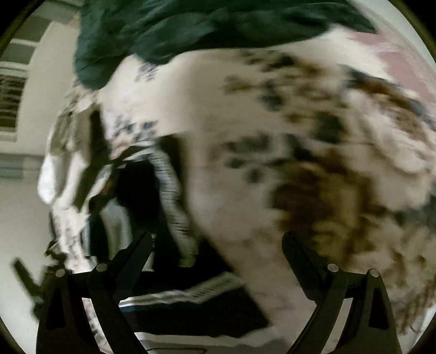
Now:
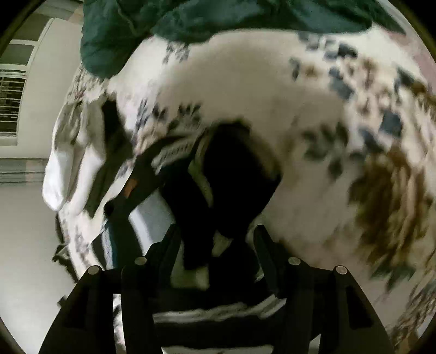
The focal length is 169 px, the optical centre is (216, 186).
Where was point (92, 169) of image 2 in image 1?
[79, 170]
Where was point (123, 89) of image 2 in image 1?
[106, 102]
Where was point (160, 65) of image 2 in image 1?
[132, 84]
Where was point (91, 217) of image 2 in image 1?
[79, 211]
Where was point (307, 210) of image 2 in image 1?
[227, 212]
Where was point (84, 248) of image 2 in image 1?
[72, 240]
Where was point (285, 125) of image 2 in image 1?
[213, 138]
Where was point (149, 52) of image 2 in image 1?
[126, 70]
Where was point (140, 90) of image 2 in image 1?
[117, 105]
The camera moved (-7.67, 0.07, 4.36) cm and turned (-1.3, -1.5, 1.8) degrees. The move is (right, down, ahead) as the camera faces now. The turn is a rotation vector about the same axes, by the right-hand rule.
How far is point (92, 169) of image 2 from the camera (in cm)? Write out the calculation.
Same point in image 1: (79, 170)
Lens distortion: too large to triangulate
Depth ≈ 25.9 cm
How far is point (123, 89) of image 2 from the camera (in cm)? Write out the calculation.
Same point in image 1: (106, 102)
Lens distortion: too large to triangulate
Depth ≈ 30.2 cm
